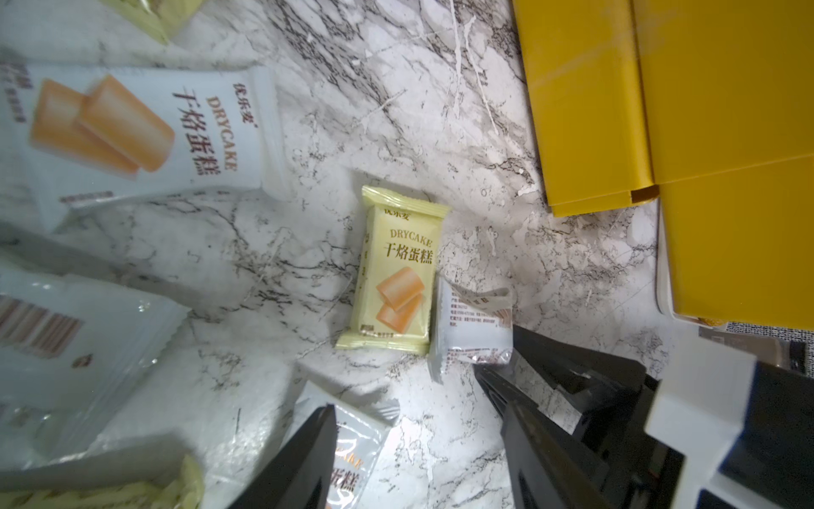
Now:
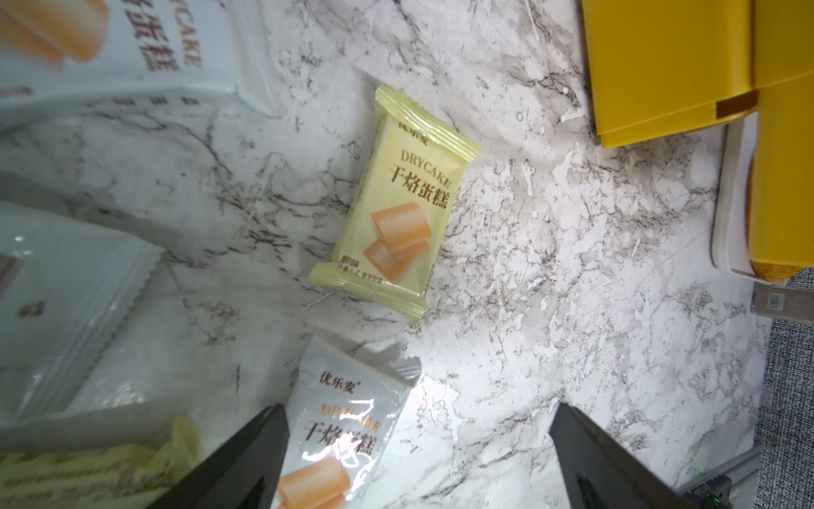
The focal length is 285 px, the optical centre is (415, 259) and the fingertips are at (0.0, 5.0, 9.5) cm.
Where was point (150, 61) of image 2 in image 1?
[200, 168]
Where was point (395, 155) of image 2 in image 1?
[386, 235]
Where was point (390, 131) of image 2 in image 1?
[379, 217]
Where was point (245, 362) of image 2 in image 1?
[245, 405]
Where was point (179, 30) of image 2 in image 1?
[223, 145]
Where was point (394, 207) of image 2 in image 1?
[392, 275]
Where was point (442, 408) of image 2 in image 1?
[418, 448]
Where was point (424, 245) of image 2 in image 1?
[420, 297]
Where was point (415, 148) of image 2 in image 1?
[400, 225]
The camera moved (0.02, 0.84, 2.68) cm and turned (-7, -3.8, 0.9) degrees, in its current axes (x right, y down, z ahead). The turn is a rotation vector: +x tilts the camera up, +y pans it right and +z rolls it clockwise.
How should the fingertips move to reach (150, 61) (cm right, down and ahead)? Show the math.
Match in image 1: (200, 168)
Lens distortion: small
With the camera's turn undone = (200, 168) rotated by (7, 3.8, -0.9) degrees = (218, 137)
Parallax in y = 137 - 61 = 76 px
Pixels from centre = 137 - 259 = -122 px
Depth = (focal length * move down - pixels from centre * move ahead) / parallax = (285 * 0.84 - (-122) * 2.68) / 76 = (239.4 - (-326.96)) / 76 = 566.36 / 76 = 7.5 cm
Right of the camera: about -7.0 cm
Down from the camera: about -4.9 cm
From the fingertips = (right, down, depth) - fingertips = (-7.0, -4.9, 7.5) - (0.0, 5.0, 9.5) = (-7.0, -9.9, -2.0) cm
Is that point where the fingertips would close? no
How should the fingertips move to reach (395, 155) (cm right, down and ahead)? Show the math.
Match in image 1: (386, 235)
Lens distortion: small, but non-square pixels can throw off triangulation
Depth: about 11.4 cm
Right of the camera: about -0.8 cm
Down from the camera: about -3.9 cm
From the fingertips = (right, down, depth) - fingertips = (-0.8, -3.9, 11.4) - (0.0, 5.0, 9.5) = (-0.8, -8.9, 1.9) cm
Is that point where the fingertips would close? no
